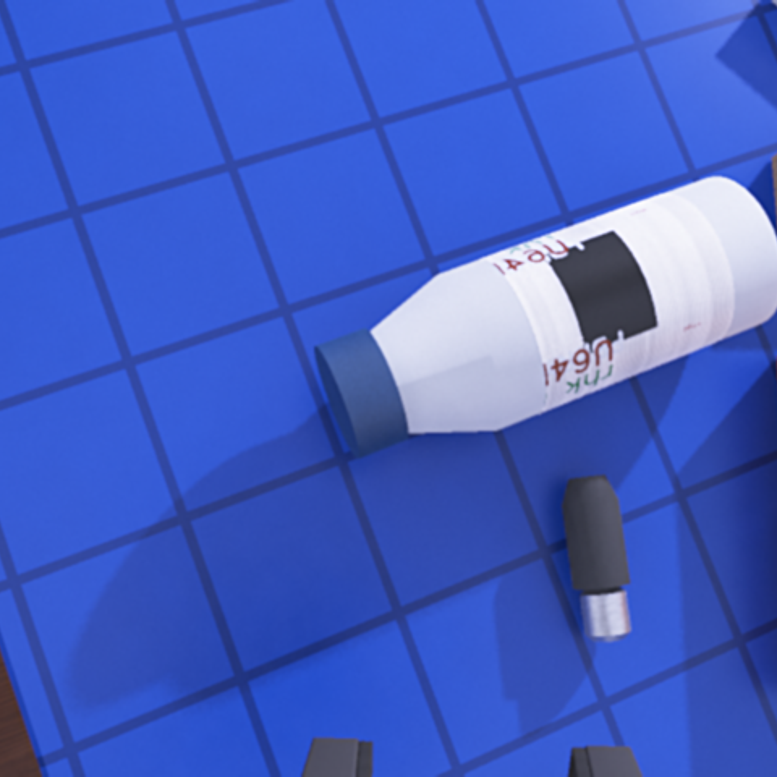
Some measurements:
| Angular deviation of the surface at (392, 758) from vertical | 90° |
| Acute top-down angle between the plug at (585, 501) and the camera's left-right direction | 84° |
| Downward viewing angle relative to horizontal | 78° |
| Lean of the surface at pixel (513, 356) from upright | 71° |
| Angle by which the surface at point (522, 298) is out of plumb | 75° |
